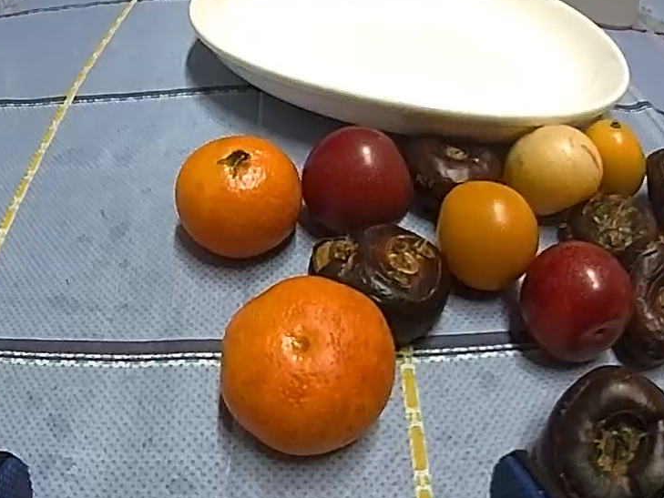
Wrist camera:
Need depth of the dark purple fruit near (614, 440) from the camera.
It's about 0.125 metres away.
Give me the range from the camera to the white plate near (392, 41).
About 0.315 metres from the camera.
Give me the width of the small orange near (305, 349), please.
I'd estimate 0.044 metres.
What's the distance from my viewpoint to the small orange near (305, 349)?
Approximately 0.133 metres.
